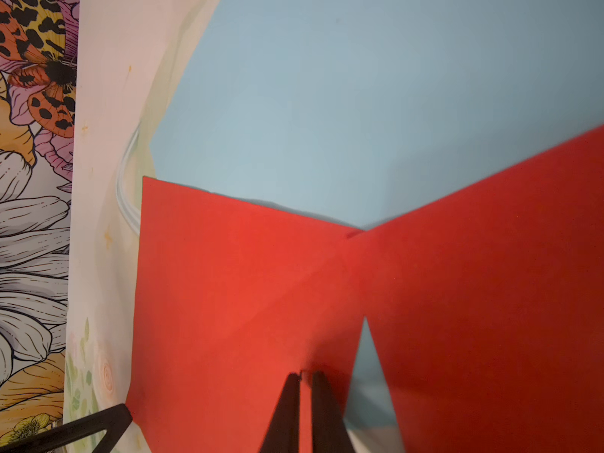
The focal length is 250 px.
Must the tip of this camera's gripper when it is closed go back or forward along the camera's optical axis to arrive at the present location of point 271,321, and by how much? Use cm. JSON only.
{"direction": "forward", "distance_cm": 2.0}

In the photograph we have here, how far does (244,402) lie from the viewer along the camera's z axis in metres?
0.126

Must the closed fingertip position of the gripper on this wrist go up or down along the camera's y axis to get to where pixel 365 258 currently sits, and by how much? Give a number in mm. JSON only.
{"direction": "up", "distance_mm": 44}

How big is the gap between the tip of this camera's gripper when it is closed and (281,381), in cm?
2.2

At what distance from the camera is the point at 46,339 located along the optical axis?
1.321 ft

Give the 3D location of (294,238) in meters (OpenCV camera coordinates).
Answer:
(-0.003, 0.005, 0.105)

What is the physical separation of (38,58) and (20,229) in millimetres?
211

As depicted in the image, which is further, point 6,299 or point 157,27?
point 6,299

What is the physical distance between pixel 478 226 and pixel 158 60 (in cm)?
21.5

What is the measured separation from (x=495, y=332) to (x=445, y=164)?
4.4 cm

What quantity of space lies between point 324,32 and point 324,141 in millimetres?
37

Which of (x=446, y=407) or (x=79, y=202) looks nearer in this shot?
(x=446, y=407)

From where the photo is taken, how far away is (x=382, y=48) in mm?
83

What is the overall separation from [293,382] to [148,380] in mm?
176

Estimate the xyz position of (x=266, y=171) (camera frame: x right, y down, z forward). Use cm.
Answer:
(-1.6, -2.3, 11.4)

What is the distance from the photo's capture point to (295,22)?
0.344 ft

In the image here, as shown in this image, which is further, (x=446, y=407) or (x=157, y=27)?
(x=157, y=27)

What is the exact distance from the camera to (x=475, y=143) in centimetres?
6.7

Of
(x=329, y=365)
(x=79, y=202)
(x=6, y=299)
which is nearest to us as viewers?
(x=329, y=365)

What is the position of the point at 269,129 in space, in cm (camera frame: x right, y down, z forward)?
(-1.4, -3.9, 11.3)

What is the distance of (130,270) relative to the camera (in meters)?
0.218

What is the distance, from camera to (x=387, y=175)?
0.081 metres

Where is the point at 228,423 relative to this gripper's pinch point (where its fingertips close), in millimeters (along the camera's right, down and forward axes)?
(-42, 45, 40)

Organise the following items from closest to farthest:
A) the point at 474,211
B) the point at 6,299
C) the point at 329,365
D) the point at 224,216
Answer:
1. the point at 474,211
2. the point at 329,365
3. the point at 224,216
4. the point at 6,299

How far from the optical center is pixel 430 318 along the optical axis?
74 millimetres

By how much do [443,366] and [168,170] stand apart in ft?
0.593

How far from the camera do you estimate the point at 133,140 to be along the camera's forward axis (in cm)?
21.0
